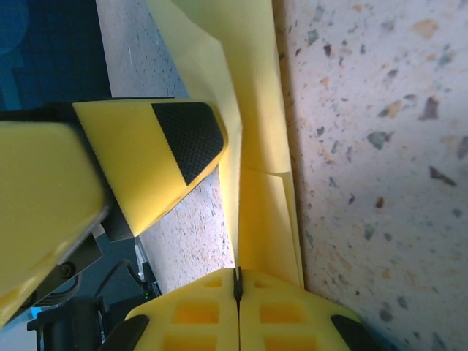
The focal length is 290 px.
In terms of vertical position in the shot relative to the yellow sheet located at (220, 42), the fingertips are further down.
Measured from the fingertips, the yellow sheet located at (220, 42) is 7.7 cm away.
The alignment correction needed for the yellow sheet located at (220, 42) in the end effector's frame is 0.6 cm left and 7.1 cm up.
